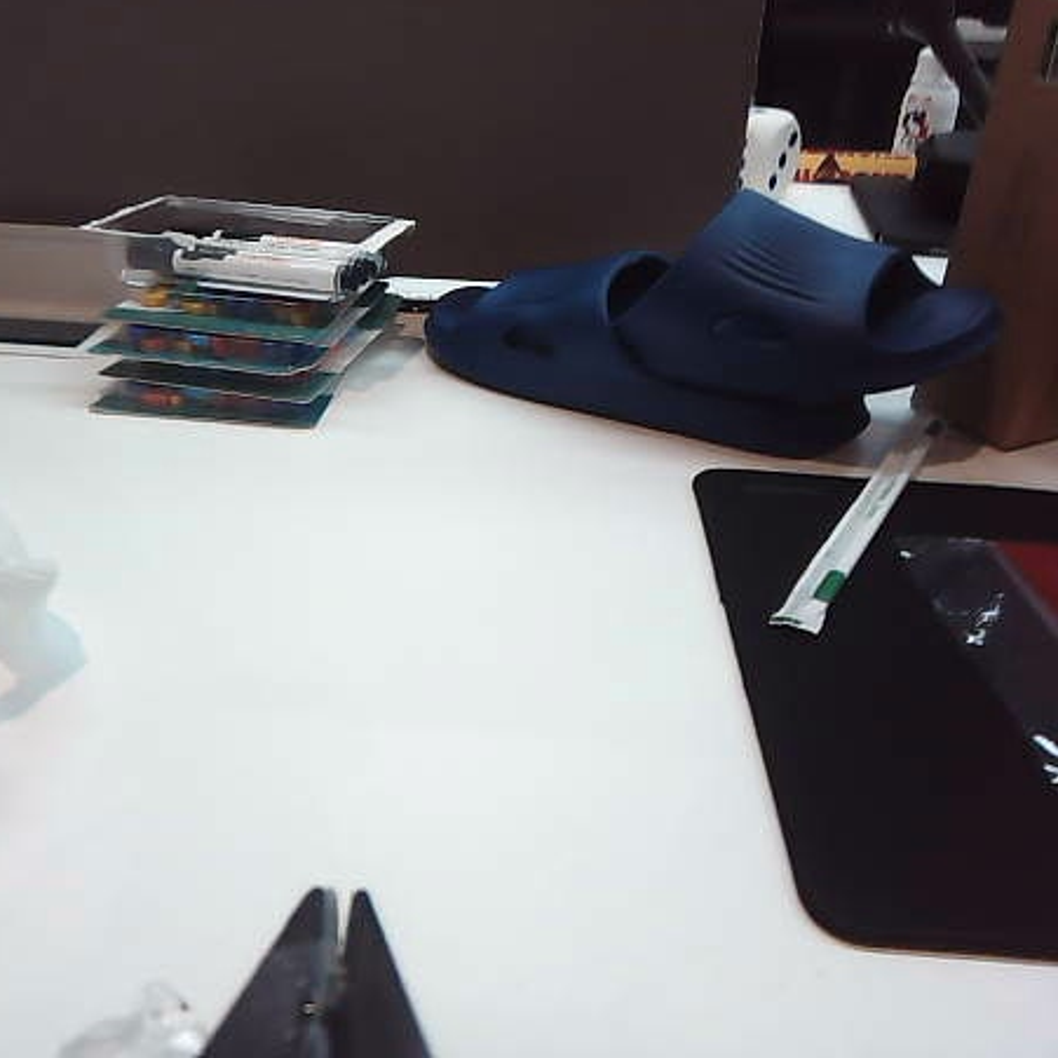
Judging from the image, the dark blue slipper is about 14.1 centimeters long.
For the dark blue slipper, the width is 9.4 centimeters.
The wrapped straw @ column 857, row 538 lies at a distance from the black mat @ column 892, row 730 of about 12.4 centimeters.
